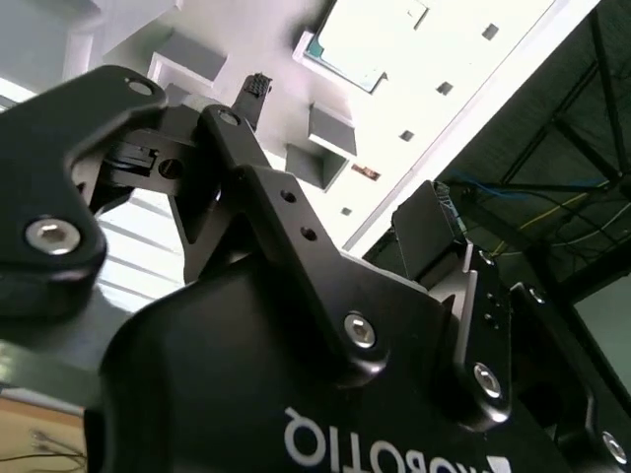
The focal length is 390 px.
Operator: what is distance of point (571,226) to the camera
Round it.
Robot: 138 centimetres
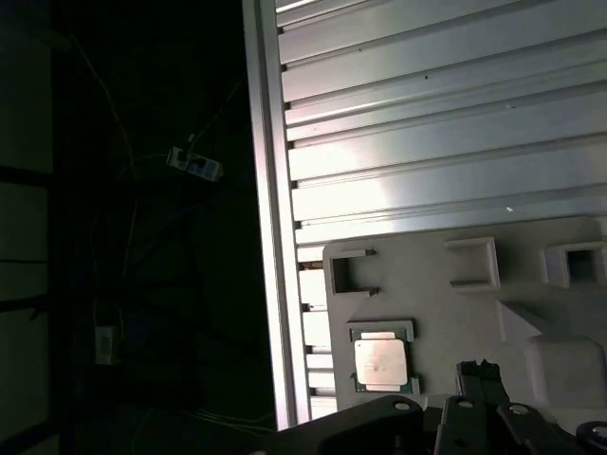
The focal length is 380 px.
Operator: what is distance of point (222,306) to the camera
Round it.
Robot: 128 centimetres
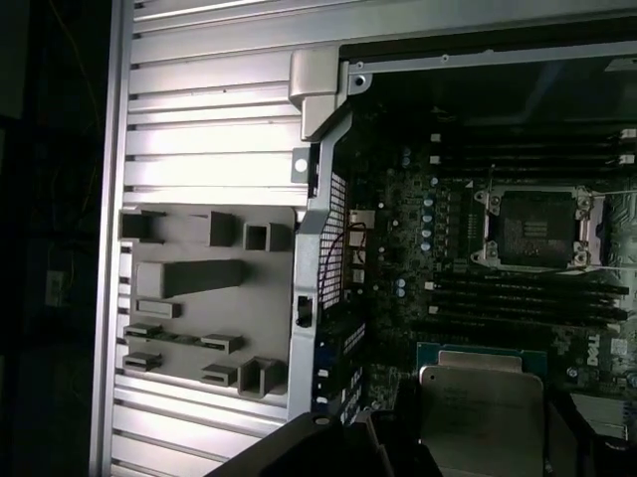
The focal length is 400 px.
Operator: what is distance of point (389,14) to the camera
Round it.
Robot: 33 centimetres
